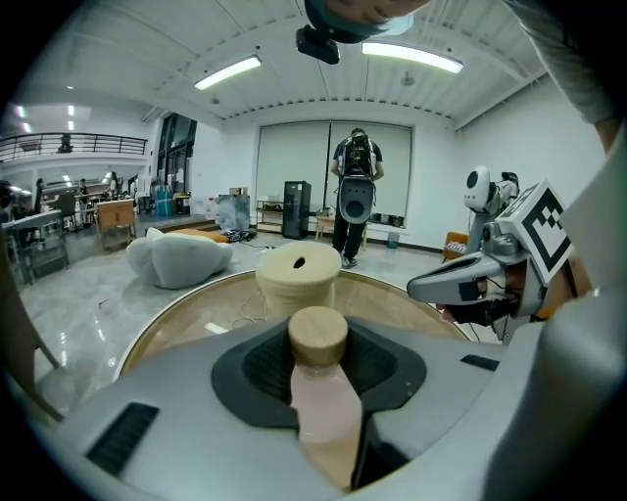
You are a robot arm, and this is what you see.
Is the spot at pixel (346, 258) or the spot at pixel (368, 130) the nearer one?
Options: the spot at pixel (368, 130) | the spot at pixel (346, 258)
the spot at pixel (346, 258)
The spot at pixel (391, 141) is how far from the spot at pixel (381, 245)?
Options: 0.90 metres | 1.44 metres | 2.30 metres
2.30 metres
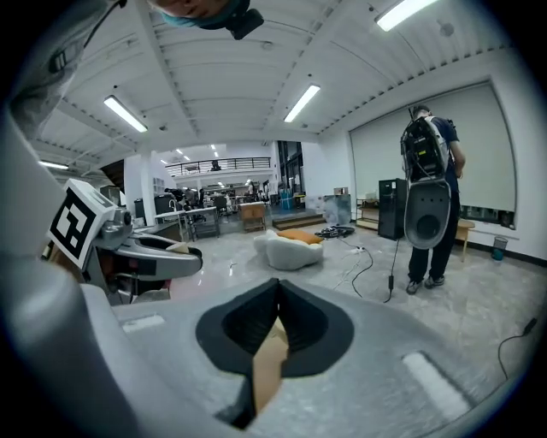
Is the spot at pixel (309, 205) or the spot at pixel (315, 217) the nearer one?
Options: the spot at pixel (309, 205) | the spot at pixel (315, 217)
the spot at pixel (315, 217)
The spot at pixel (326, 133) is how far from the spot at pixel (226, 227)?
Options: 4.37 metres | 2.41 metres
4.37 metres
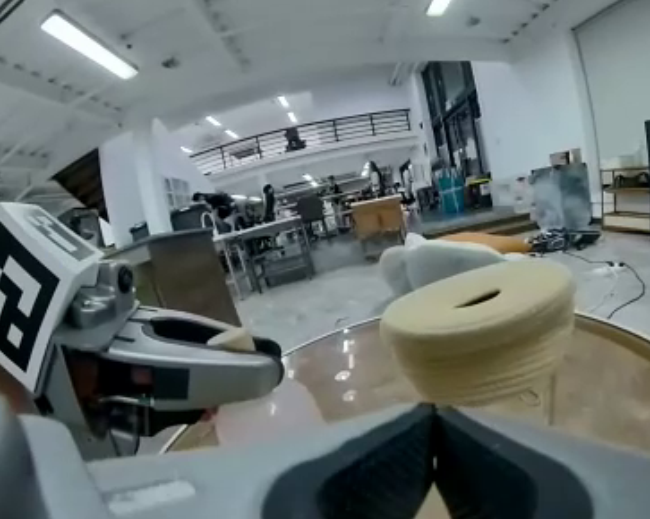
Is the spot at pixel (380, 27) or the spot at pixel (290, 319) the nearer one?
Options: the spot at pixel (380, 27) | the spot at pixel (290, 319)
the spot at pixel (290, 319)
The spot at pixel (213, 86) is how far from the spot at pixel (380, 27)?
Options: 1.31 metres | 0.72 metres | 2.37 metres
2.37 metres
